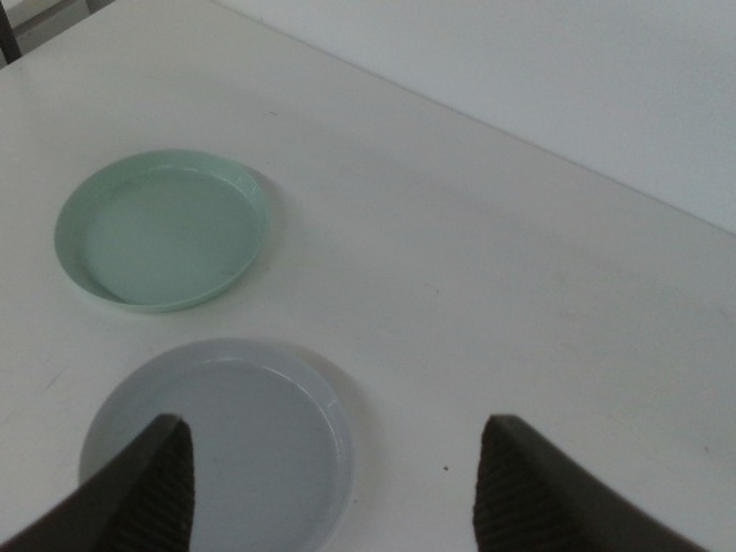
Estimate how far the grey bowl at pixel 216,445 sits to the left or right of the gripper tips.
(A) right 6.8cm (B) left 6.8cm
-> B
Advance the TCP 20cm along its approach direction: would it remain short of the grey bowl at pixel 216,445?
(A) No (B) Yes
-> B
